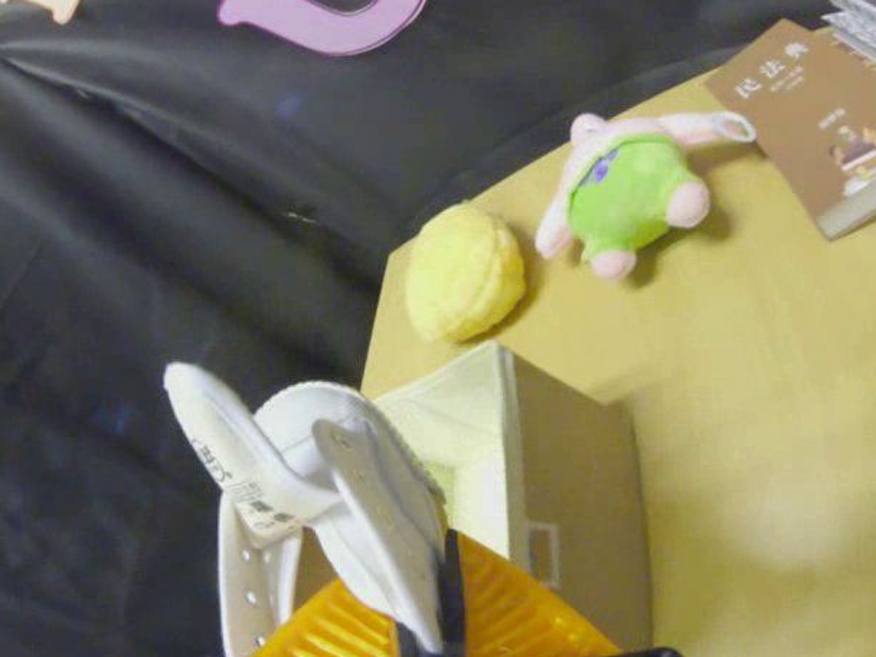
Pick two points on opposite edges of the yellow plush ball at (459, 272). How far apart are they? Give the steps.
True span ≈ 13.0 cm
Edges: (410, 269), (523, 276)
Span in the image = √((523 - 410)² + (276 - 269)²) = 113 px
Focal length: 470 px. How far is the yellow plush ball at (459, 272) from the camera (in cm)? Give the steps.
Depth = focal length × true span / span in the image = 470 × 13.0 / 113 = 54.1 cm
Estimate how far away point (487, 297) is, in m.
0.491
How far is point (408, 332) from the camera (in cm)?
70.1
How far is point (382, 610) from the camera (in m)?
0.097
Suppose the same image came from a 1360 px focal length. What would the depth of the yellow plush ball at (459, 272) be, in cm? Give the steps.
Depth = focal length × true span / span in the image = 1360 × 13.0 / 113 = 156.5 cm
